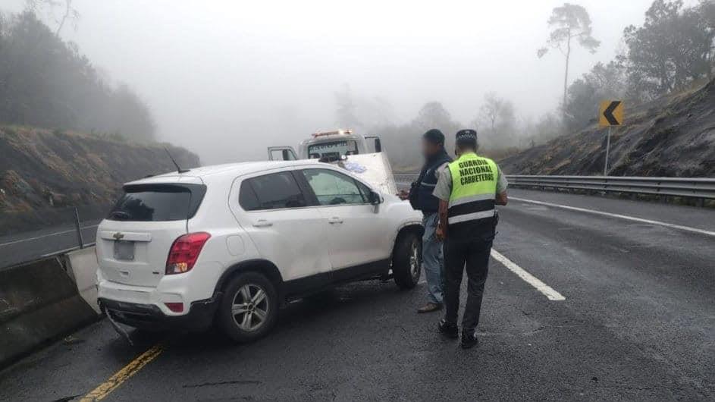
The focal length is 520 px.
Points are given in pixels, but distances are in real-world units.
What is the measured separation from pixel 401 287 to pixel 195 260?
3008 millimetres

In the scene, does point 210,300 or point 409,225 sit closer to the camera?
point 210,300

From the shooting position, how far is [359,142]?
15.0 meters

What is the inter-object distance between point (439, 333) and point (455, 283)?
0.57 metres

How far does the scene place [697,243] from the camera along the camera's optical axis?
861cm

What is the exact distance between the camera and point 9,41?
37.0 m

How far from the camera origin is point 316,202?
18.7 ft

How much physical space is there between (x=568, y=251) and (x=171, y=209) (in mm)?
6480

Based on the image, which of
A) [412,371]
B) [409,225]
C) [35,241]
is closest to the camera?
[412,371]

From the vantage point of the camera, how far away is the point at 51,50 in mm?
42250

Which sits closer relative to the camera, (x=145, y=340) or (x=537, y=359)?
(x=537, y=359)

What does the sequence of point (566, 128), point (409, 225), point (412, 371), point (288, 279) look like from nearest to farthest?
1. point (412, 371)
2. point (288, 279)
3. point (409, 225)
4. point (566, 128)

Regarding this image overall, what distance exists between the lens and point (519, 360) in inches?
166

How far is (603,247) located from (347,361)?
603 centimetres

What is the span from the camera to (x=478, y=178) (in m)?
4.60

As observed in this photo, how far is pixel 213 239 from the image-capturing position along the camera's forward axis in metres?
4.60

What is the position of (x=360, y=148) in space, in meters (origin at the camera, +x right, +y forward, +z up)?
(0.09, 15.08, 1.52)

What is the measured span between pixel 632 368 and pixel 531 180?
22.8 m

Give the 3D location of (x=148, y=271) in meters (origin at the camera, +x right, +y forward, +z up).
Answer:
(-1.83, 4.57, -0.61)

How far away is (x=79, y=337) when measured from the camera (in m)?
5.69

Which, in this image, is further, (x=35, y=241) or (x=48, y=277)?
(x=35, y=241)

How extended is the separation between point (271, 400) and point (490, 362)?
5.78 ft

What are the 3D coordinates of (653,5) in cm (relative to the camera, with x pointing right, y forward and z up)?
(2347, 4138, 1546)
